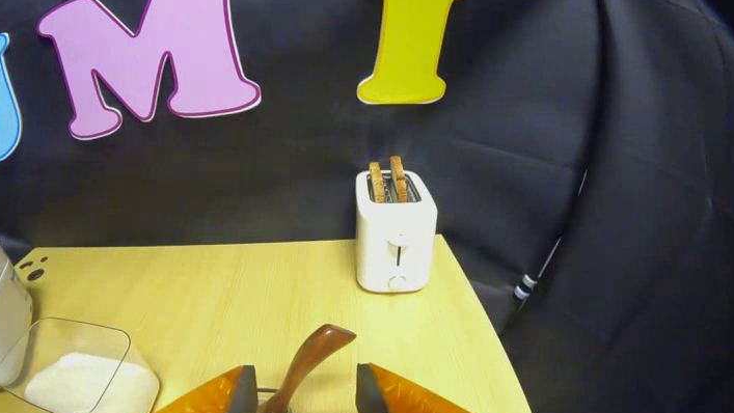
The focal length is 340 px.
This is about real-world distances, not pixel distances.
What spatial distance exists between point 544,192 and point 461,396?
0.45 m

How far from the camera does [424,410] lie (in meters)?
0.10

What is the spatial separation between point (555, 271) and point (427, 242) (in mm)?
295

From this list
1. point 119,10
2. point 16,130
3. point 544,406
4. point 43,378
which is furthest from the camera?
point 544,406

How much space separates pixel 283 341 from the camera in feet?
1.41

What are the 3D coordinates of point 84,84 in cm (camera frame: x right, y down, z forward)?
(-43.7, -24.5, 36.0)

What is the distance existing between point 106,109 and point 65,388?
50.5 centimetres

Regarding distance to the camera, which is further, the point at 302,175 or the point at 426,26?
the point at 302,175

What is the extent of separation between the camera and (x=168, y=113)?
1.467 ft

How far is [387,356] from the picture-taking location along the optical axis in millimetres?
409

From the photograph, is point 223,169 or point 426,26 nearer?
point 426,26

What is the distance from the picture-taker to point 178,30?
362 mm

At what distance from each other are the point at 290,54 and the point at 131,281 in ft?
1.89

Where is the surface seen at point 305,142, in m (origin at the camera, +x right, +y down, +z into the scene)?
(-0.101, -0.125, 0.553)

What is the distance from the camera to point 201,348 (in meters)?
0.40

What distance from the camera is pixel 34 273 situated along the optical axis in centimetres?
51.3

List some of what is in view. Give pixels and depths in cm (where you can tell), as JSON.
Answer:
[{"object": "brown wooden spoon", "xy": [306, 357]}, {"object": "wooden table", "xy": [208, 305], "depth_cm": 49.3}, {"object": "white toaster", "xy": [393, 232], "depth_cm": 48.2}]

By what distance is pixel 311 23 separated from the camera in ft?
1.36
